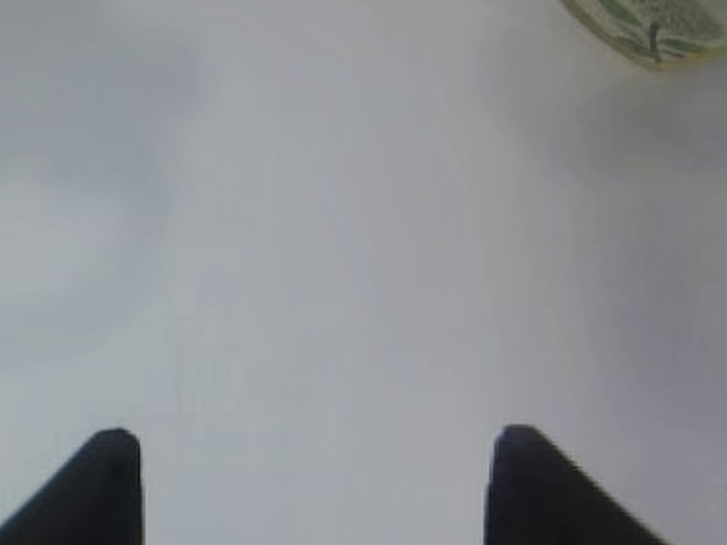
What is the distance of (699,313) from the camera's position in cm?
30.9

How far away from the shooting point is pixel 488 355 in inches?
11.76

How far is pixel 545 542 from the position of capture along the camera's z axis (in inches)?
3.88

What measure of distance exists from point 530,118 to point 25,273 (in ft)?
0.53

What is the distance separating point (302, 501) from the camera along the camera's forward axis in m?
0.29

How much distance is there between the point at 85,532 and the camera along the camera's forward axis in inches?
3.59

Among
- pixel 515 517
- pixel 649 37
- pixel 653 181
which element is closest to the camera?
pixel 515 517

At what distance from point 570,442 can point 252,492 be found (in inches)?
3.97

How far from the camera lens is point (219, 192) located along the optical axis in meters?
0.28

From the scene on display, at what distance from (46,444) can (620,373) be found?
0.585ft

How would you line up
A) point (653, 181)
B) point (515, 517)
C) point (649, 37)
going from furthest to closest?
point (653, 181), point (649, 37), point (515, 517)

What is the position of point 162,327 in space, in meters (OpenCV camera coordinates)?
(-0.061, 0.017, 0.283)

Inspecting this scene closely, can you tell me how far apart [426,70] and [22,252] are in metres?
0.14

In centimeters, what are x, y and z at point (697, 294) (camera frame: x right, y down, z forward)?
(10.5, 0.7, 30.8)

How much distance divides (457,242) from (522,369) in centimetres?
4.5

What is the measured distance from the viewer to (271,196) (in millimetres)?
286

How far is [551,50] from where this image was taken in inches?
11.70

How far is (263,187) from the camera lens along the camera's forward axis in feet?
0.94

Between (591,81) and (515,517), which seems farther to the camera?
(591,81)

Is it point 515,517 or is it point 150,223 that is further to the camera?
point 150,223

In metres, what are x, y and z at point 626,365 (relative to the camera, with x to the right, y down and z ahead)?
(0.082, 0.029, 0.306)

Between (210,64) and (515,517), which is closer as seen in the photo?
(515,517)

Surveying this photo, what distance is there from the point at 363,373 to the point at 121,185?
94mm
